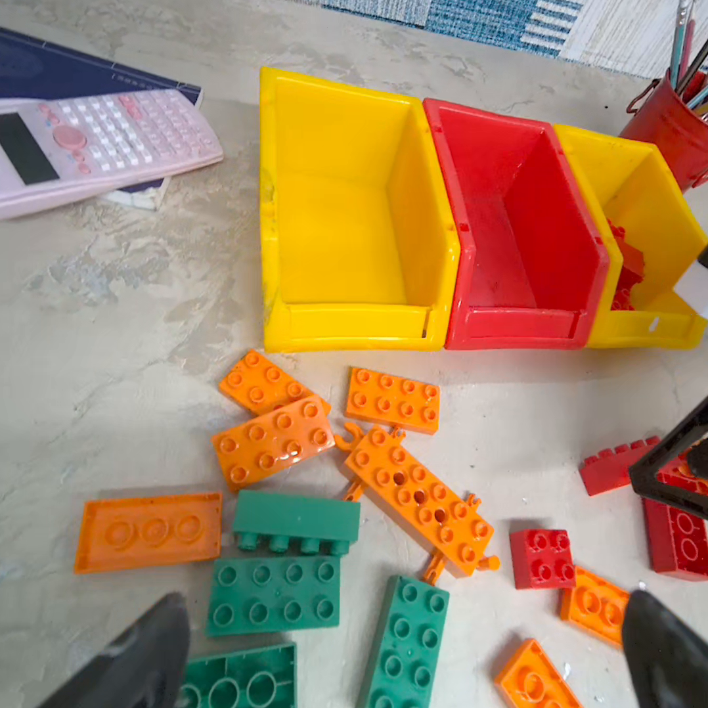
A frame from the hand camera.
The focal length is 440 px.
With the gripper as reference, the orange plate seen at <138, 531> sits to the left.
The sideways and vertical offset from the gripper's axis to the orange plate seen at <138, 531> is 13.3 cm to the left and 8.5 cm down.
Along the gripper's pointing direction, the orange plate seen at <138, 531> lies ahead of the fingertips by 10.3 cm.
